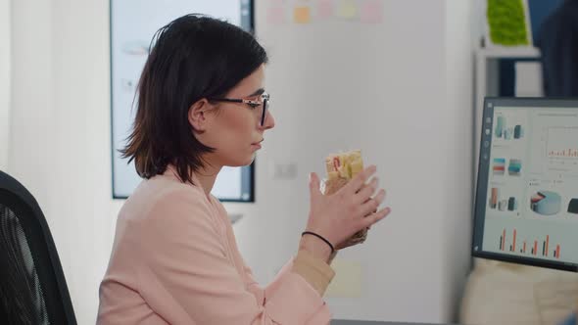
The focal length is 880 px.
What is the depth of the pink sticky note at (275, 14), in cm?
284.8
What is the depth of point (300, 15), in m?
2.826
